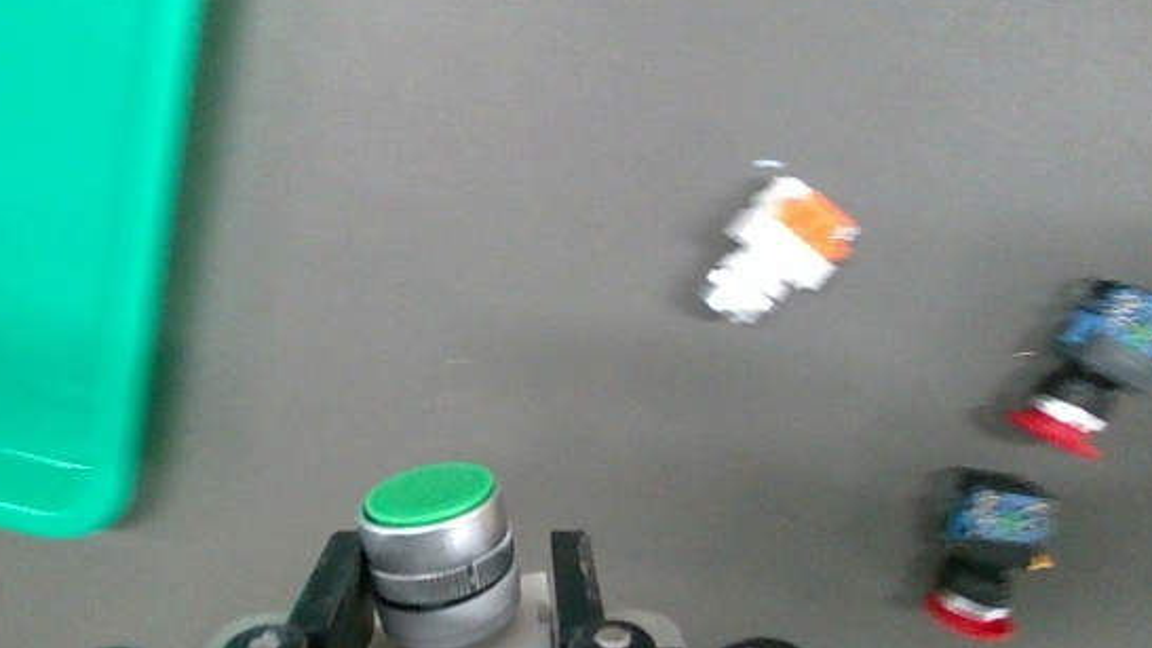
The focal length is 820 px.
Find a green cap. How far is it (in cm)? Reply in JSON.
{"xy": [433, 494], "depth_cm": 14.7}
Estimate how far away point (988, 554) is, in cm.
38.4
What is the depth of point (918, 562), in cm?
41.5
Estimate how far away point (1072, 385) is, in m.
0.367
